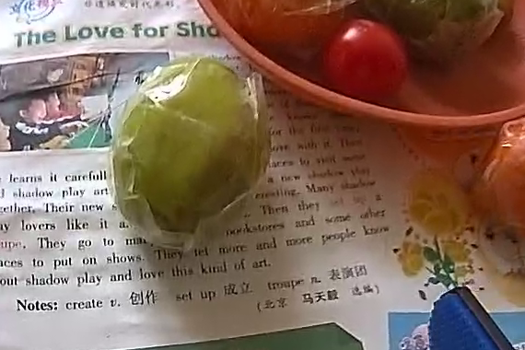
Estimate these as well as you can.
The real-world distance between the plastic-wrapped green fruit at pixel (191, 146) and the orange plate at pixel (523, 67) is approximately 14.9 cm.
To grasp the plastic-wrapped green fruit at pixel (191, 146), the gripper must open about 3.7 cm.
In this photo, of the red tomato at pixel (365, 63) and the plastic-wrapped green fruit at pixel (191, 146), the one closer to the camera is the plastic-wrapped green fruit.
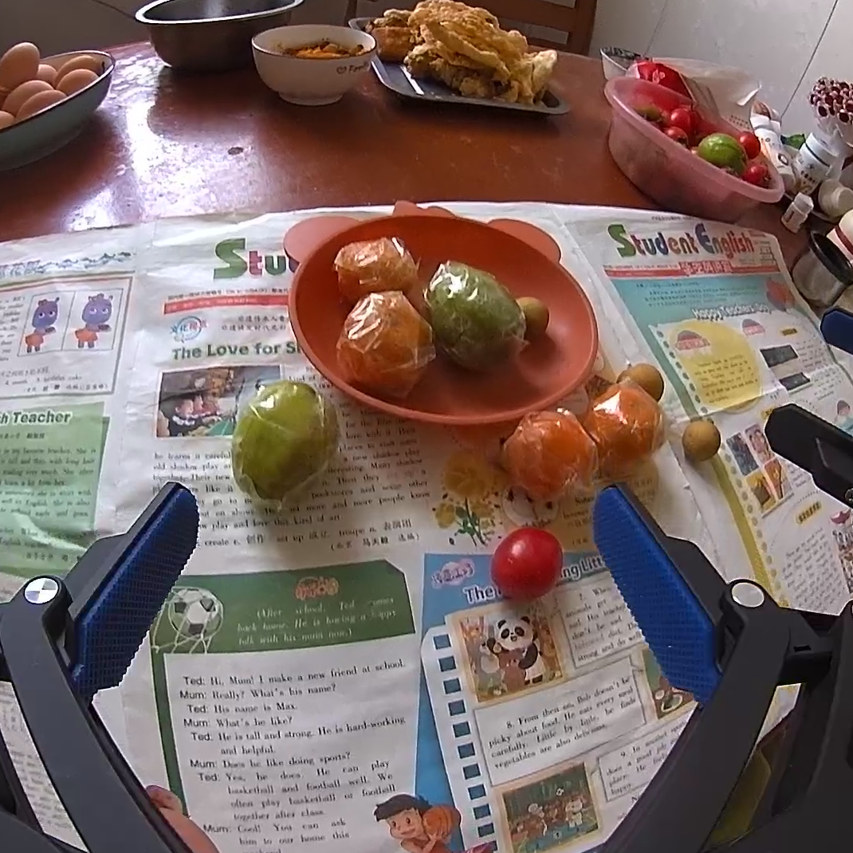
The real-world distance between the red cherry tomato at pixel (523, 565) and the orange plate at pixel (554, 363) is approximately 11.5 cm.
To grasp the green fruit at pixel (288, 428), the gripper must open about 4.7 cm.
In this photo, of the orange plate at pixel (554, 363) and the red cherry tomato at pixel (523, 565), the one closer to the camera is the red cherry tomato.
